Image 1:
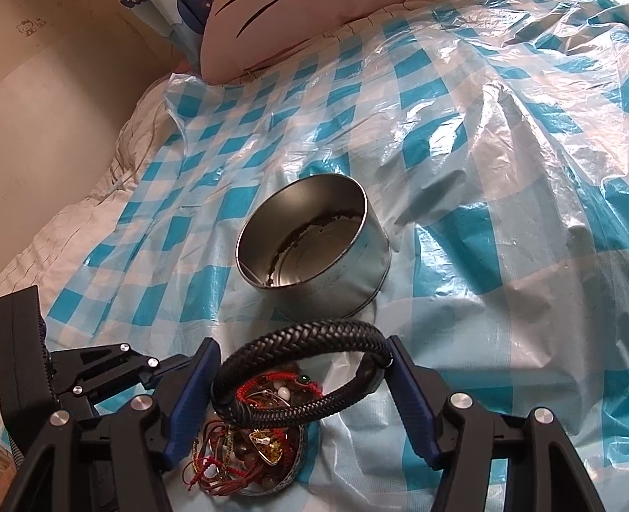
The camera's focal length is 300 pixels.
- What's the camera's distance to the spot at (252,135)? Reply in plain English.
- The depth is 0.491 m.
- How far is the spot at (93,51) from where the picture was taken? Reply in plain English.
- Around 0.689 m.
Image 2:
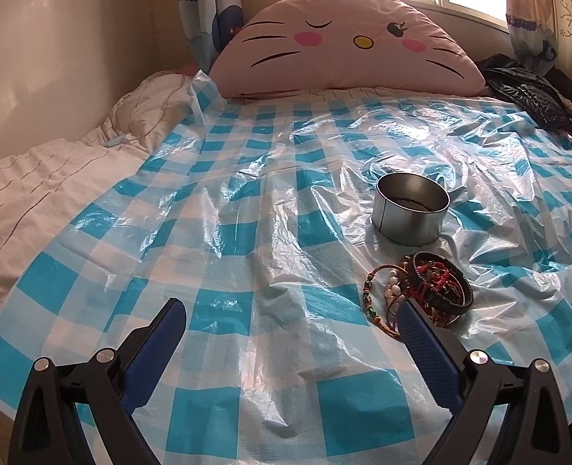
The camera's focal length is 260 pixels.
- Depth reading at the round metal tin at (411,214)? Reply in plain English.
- It's about 0.270 m away.
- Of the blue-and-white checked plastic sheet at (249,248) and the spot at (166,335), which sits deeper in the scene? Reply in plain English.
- The blue-and-white checked plastic sheet at (249,248) is farther.
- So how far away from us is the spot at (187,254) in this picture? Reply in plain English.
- Somewhere near 0.290 m.
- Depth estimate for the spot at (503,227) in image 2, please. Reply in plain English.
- 0.262 m from the camera.
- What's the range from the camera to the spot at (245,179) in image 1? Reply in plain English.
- I'd estimate 0.352 m.
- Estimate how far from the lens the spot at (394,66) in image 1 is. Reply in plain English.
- Depth: 0.369 m.
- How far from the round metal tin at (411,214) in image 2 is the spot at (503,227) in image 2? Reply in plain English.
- Close to 0.151 m.
